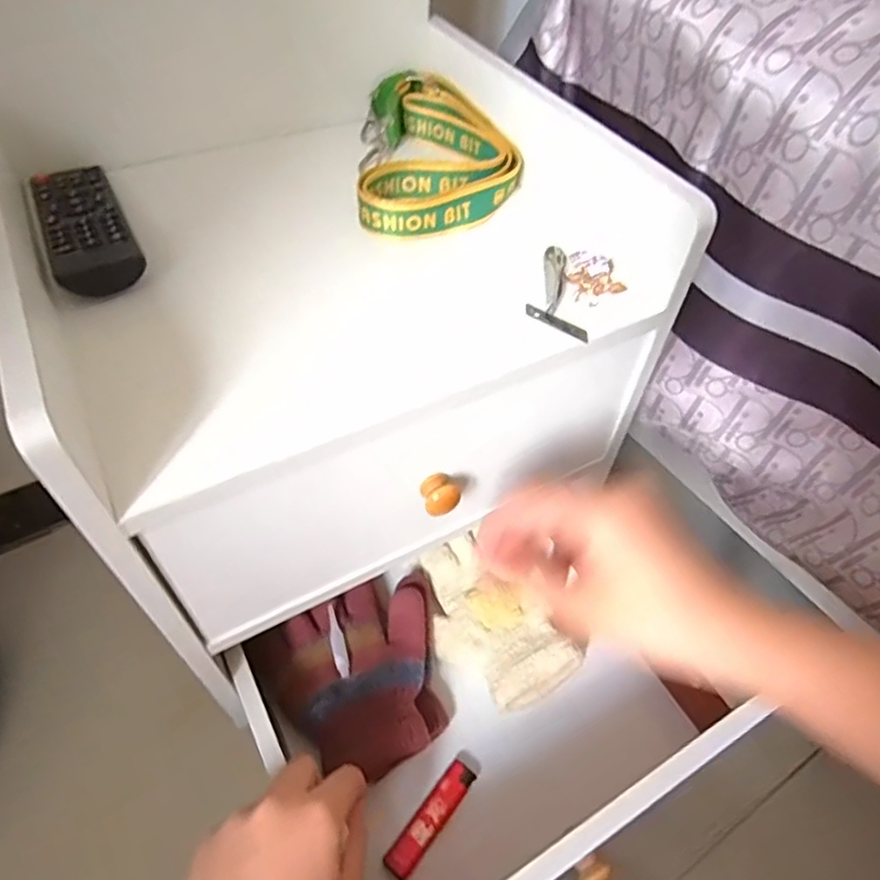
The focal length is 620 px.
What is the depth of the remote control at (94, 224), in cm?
35.7
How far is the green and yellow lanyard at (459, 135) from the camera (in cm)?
42.2
